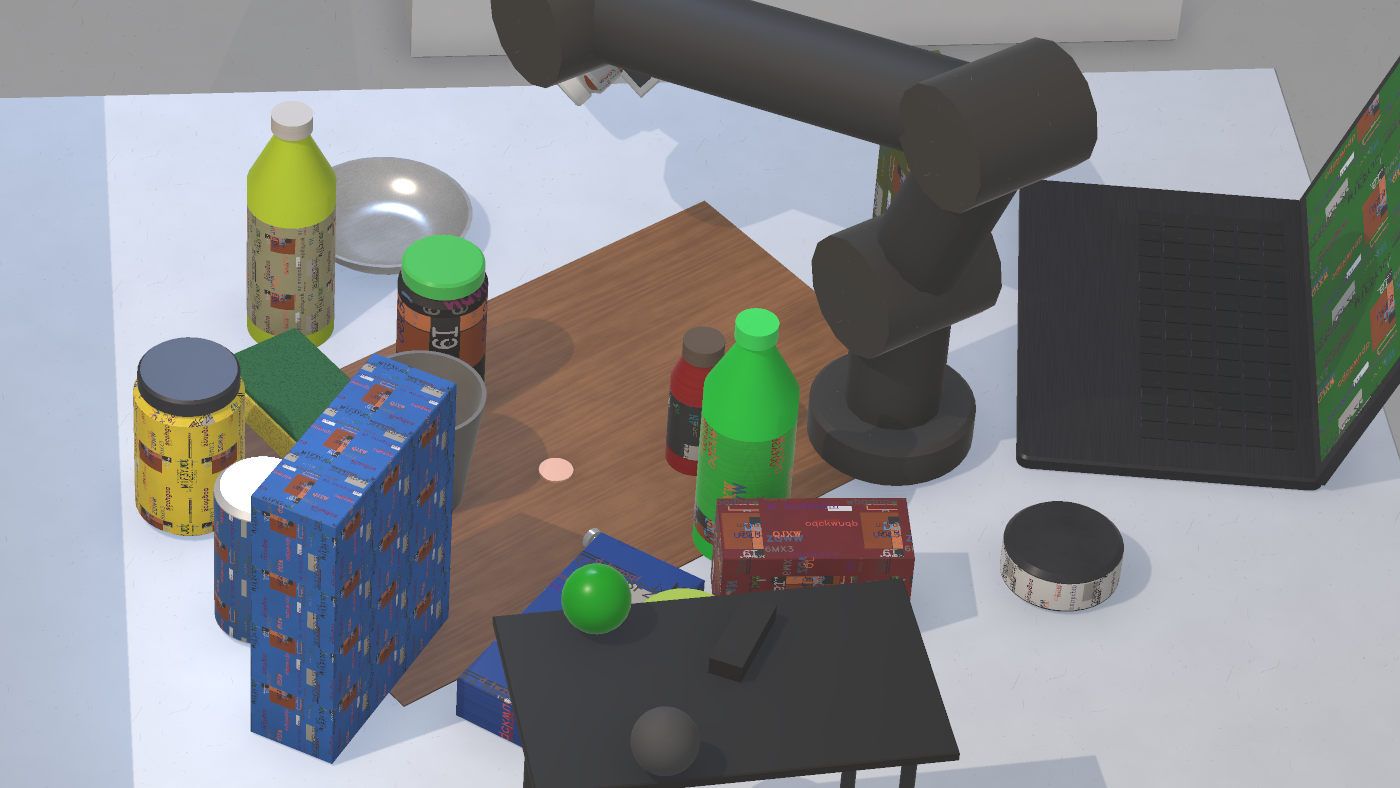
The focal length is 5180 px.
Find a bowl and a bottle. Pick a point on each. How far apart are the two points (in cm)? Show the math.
Bowl: pixel (393, 211), depth ≈ 391.6 cm
Bottle: pixel (745, 424), depth ≈ 355.5 cm
Difference across the image ≈ 30.7 cm
Depth difference = 391.6 - 355.5 = 36.1 cm
Total distance = √(difference across the image² + depth difference²) = √(30.7² + 36.1²) = 47.4 cm
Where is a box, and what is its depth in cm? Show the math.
Location: (351, 556)
Opposite edges: (343, 749), (356, 373)
Apparent span = √((356 - 343)² + (749 - 373)²) = 376 px
Physical span ≈ 25.6 cm
Depth = focal length × physical span / apparent span = 5180 × 25.6 / 376 = 352.7 cm
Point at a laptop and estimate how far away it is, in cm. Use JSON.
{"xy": [1213, 321], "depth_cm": 386.1}
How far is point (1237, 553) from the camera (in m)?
3.686
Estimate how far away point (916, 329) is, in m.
3.630
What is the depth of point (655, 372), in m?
3.797
